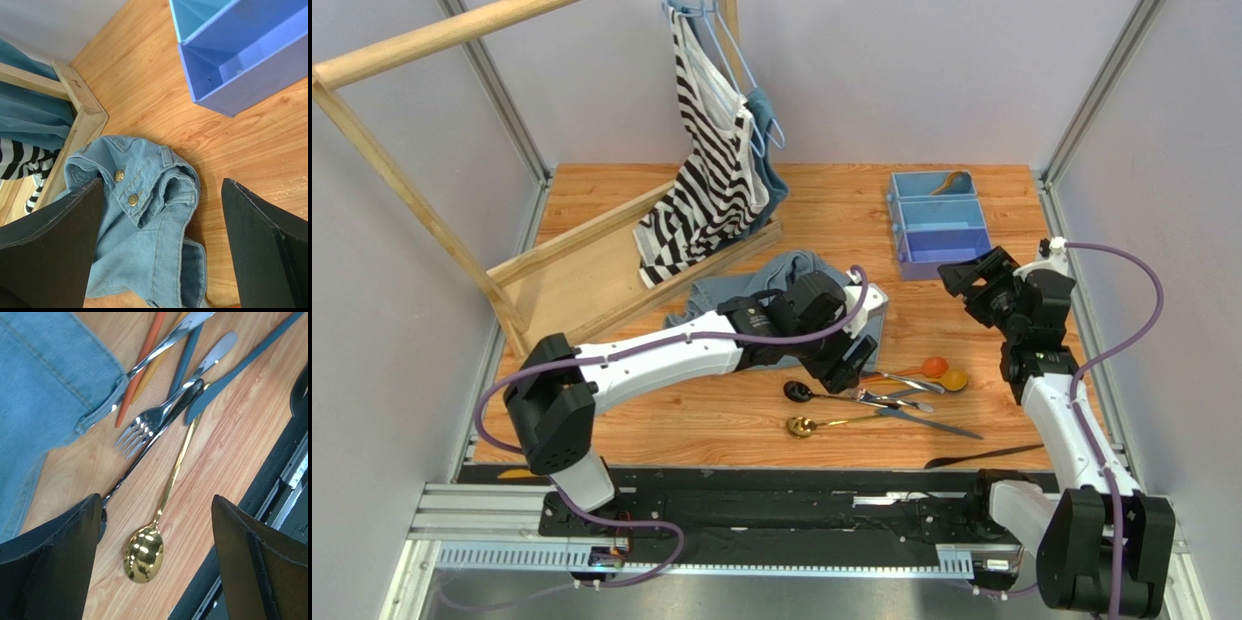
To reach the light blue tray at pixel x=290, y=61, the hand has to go right.
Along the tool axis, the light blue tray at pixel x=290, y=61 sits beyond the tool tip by 0.134 m.
